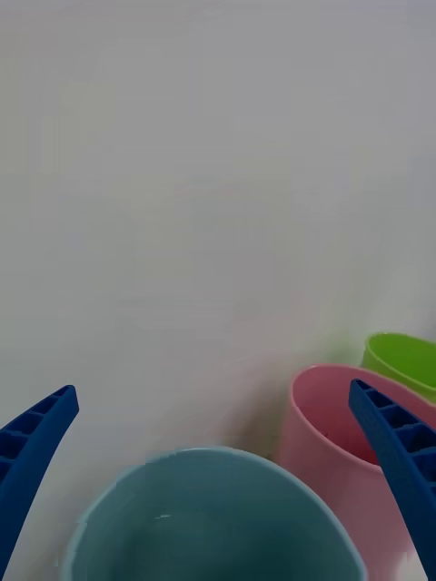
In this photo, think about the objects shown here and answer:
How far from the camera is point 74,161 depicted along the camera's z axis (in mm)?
218

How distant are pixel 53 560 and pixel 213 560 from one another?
0.157 meters

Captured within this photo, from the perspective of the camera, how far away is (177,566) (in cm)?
26.9

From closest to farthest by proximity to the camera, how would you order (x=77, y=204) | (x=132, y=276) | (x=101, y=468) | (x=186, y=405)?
(x=77, y=204)
(x=132, y=276)
(x=101, y=468)
(x=186, y=405)

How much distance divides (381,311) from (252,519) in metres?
0.395

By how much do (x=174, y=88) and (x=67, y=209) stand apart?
4.36 inches

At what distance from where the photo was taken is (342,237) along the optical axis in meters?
0.423

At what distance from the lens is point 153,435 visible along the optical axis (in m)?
0.343

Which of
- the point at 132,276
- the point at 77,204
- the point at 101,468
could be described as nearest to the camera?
the point at 77,204

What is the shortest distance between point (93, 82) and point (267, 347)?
30.3 cm

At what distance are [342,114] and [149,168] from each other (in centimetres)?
22.0

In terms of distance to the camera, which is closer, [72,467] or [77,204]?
[77,204]

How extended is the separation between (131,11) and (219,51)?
0.068m

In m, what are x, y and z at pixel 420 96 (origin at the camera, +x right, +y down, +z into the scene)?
(0.243, -0.234, 0.421)

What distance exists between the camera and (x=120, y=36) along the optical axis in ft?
0.702

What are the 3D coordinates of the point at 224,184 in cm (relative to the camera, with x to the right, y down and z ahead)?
(0.7, -8.8, 29.2)

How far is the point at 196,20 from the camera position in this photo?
0.239 meters

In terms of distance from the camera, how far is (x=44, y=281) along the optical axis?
0.756ft

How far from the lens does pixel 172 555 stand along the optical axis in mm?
270

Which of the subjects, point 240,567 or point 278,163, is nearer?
point 240,567

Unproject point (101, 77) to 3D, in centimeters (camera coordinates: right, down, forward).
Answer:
(-7.0, -13.0, 21.4)

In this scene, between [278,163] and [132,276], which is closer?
[132,276]

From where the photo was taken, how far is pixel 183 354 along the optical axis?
0.330 meters
